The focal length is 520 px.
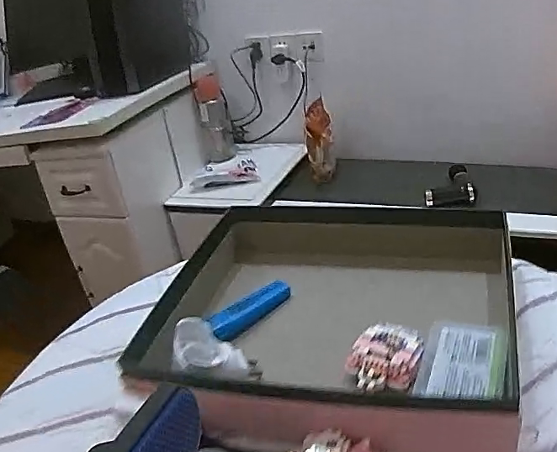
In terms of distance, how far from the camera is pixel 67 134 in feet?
3.96

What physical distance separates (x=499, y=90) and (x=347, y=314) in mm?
1067

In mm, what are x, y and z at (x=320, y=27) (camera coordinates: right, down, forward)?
(98, -554, 1379)

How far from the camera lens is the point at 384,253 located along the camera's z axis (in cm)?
49.7

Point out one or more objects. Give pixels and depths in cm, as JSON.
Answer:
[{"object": "black computer screen", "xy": [49, 22], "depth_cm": 153.8}, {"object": "white desk", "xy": [2, 127], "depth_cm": 140.4}]

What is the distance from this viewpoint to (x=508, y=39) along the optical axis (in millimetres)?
1185

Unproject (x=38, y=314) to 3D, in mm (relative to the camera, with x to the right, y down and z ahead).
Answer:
(-944, 320, 1834)

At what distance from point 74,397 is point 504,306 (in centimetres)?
36.5

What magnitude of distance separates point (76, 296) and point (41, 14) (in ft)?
3.35

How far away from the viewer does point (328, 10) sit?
4.411ft

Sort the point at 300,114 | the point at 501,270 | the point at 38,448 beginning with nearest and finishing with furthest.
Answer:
1. the point at 38,448
2. the point at 501,270
3. the point at 300,114

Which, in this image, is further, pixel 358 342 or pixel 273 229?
pixel 273 229

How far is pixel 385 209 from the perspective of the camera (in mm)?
485

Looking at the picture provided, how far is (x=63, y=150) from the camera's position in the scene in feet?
4.07

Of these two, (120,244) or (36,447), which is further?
(120,244)

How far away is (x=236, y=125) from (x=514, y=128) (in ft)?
2.76

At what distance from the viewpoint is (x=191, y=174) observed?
1514mm

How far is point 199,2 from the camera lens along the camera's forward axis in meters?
1.48
